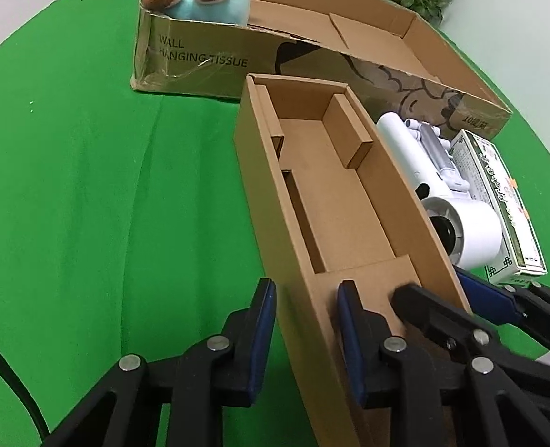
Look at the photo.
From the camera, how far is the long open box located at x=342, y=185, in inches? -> 7 in, roughly.
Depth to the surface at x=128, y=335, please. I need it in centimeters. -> The surface at x=128, y=335 sits about 13 cm away.
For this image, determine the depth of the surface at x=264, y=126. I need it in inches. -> It's about 6 in away.
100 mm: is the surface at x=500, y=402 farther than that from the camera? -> no
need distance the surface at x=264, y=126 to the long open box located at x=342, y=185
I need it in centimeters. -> Roughly 6 cm.
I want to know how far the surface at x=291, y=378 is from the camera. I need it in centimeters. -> The depth is 13 cm.
